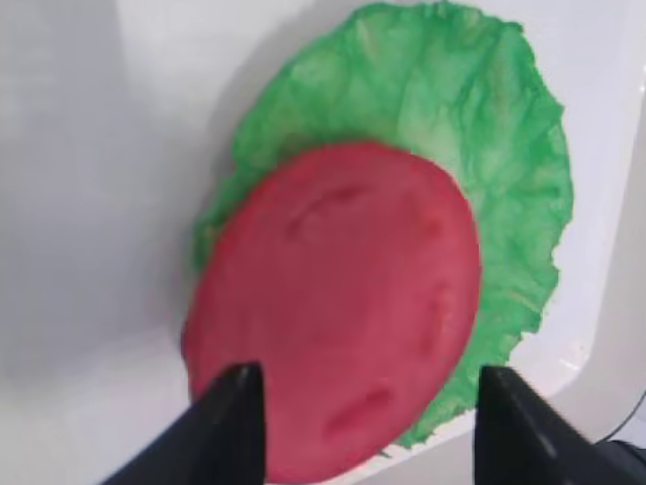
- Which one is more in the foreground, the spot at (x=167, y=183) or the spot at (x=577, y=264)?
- The spot at (x=167, y=183), by the look of it.
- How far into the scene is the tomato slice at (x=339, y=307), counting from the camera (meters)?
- Maybe 0.144 meters.
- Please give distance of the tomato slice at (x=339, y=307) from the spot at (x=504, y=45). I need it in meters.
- About 0.080 meters, straight-line.
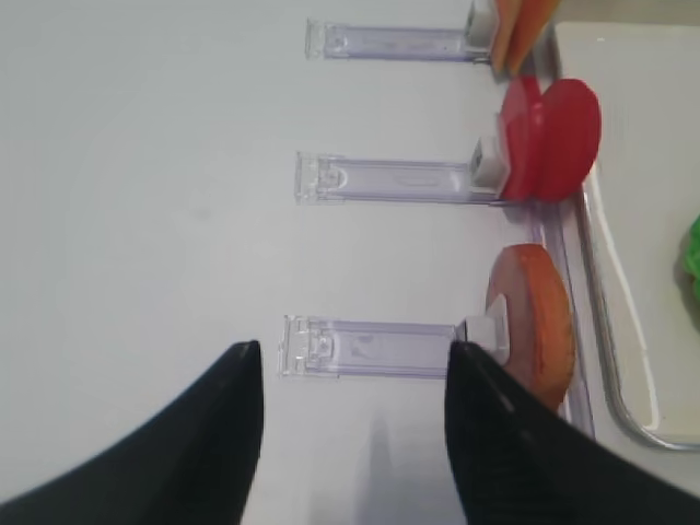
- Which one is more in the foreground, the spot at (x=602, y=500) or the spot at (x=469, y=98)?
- The spot at (x=602, y=500), by the look of it.
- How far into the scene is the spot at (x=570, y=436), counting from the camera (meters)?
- Maybe 0.079 meters.
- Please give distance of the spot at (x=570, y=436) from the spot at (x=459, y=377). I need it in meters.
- About 0.027 meters, straight-line.
